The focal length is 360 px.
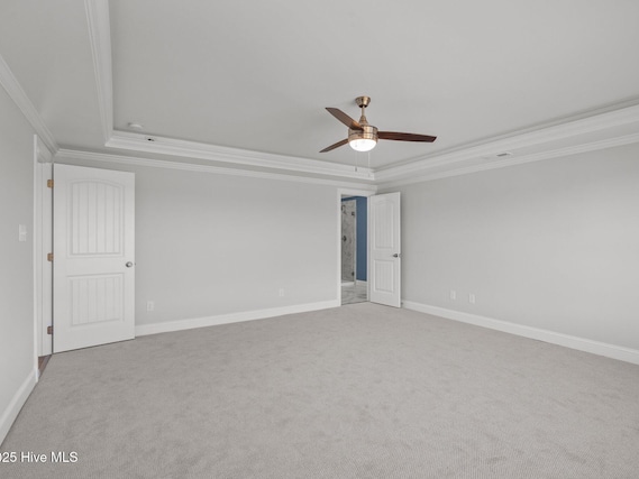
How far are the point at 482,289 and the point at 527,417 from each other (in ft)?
8.60

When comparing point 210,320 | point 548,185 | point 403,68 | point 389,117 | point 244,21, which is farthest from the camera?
point 210,320

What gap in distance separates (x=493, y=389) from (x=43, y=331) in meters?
4.41

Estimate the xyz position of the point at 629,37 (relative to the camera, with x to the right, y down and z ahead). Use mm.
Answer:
(1823, -1188, 2009)

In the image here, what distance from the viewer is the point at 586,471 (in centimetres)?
185

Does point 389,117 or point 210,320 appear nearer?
point 389,117

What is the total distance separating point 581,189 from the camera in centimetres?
380

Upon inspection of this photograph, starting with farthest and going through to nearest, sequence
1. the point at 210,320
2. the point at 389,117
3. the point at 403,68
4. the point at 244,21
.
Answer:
the point at 210,320, the point at 389,117, the point at 403,68, the point at 244,21

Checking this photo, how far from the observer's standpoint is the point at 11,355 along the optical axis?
2.47 meters

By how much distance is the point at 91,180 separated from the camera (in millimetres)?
4085

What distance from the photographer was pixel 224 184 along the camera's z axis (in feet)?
16.9

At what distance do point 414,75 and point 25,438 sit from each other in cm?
349

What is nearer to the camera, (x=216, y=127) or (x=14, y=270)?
(x=14, y=270)

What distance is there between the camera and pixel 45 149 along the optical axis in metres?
3.67

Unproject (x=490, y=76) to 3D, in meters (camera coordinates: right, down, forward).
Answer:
(1.25, -1.19, 2.55)

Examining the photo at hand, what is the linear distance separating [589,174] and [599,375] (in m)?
2.07

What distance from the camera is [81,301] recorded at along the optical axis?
159 inches

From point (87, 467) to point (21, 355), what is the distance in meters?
1.23

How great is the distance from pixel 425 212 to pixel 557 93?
3010mm

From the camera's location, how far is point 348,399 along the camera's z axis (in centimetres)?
272

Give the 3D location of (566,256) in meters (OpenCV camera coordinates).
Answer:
(2.82, 0.19, 3.93)

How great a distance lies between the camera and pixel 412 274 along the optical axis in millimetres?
5905
